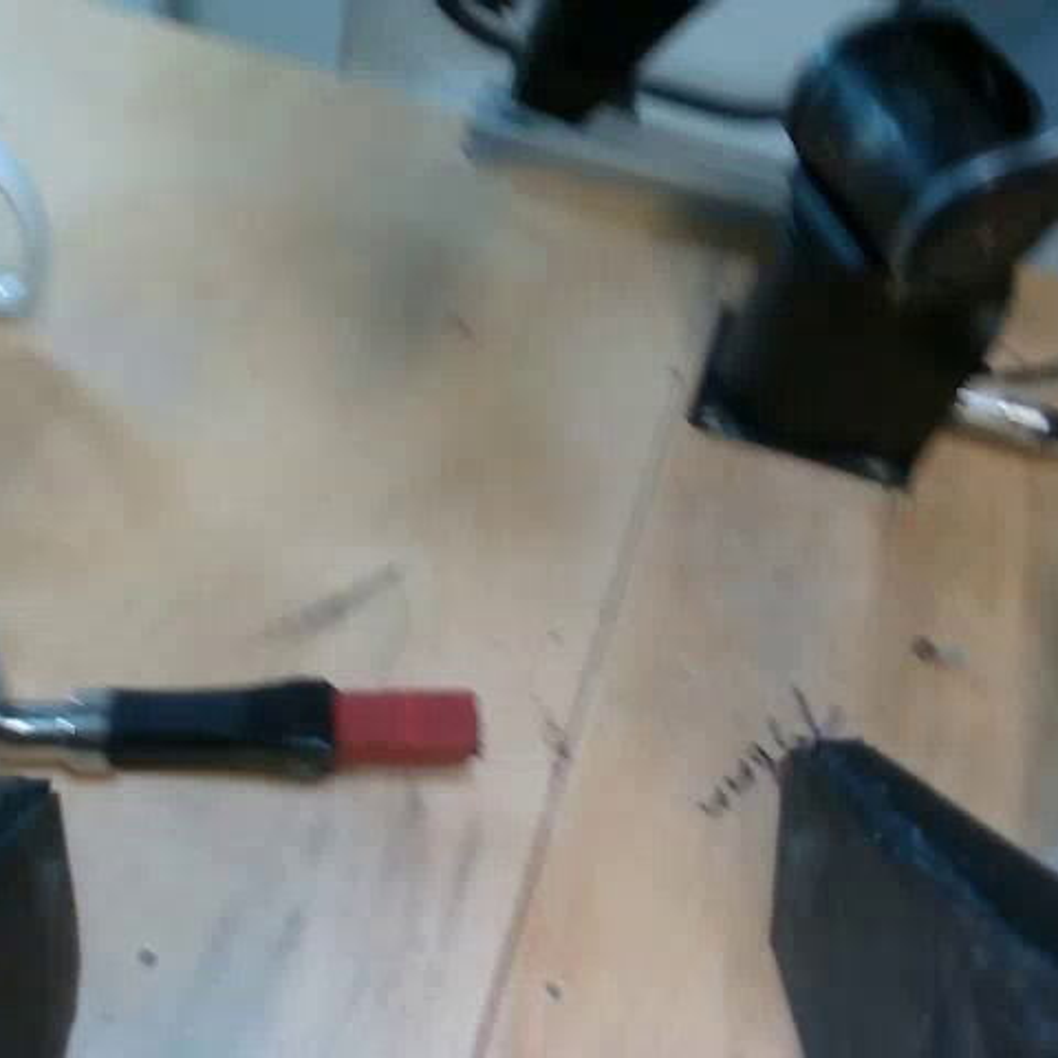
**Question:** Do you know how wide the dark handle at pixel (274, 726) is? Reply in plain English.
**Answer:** Looks like 2.4 centimeters.

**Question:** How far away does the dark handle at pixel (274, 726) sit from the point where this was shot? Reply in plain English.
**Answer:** Close to 41.5 centimeters.

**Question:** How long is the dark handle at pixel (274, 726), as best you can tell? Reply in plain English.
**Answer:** My estimate is 6.8 centimeters.

